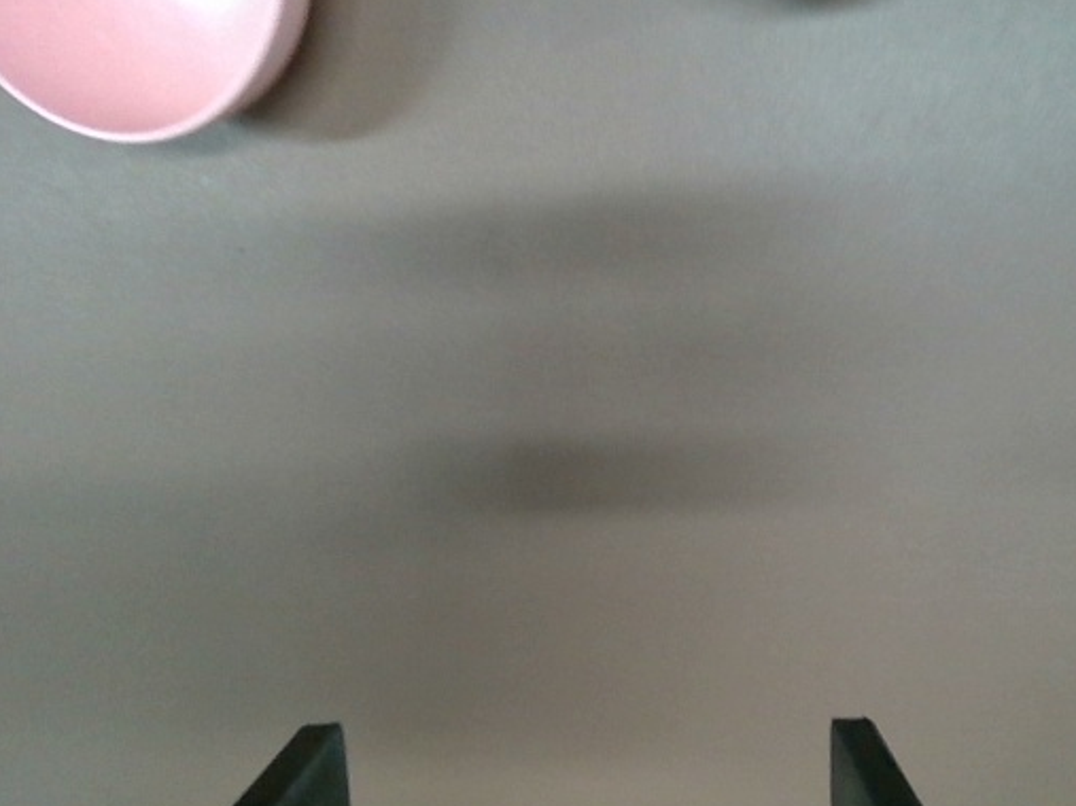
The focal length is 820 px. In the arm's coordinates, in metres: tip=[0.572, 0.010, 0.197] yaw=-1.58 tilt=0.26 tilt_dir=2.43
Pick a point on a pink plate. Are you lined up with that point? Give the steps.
Pink plate: pixel (134, 30)
Where the gripper would land: (696, 428)
Gap right in the picture ≈ -0.219 m
Gap up in the picture ≈ 0.159 m
Picture right, in the arm's axes = (cos(yaw), sin(yaw)) = (cos(-1.58), sin(-1.58)) = (-0.009, -1.000)
Picture up, in the arm's axes = (-sin(yaw), cos(yaw)) = (1.000, -0.009)
Move = gap right × picture right + gap up × picture up = -0.219 × (-0.009, -1.000) + 0.159 × (1.000, -0.009) = (0.161, 0.218) m
New position = tip + move = (0.572, 0.010) + (0.161, 0.218) = (0.733, 0.228) m
Distance to move = √(0.161² + 0.218²) = 0.271 m
Lined up (within 0.02 m)? 0.271 ≥ 0.02, so no
